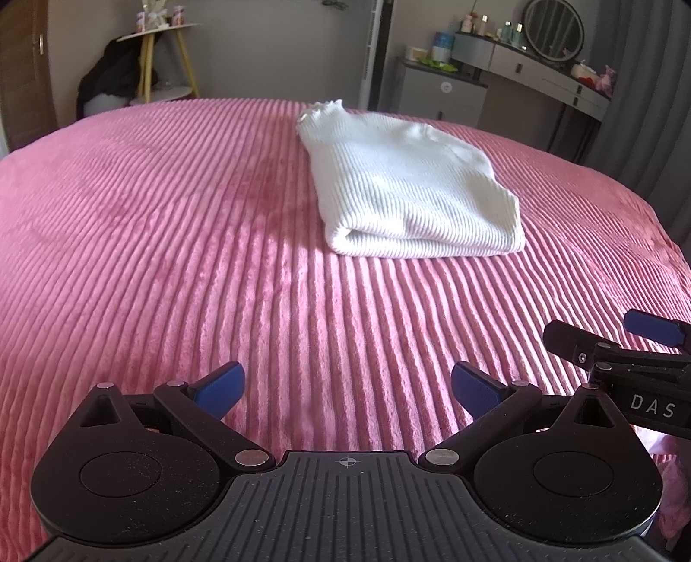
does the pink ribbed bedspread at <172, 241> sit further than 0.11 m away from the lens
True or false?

true

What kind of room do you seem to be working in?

A bedroom

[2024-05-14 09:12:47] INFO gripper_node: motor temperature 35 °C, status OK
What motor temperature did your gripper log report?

35 °C

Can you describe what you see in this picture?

A folded white ribbed knit garment lies on a pink ribbed bedspread in front of my black gripper, with a small table, a dressing table with a round mirror and grey curtains in the background.

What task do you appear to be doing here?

I seem to be folding a piece of clothing on a bed.

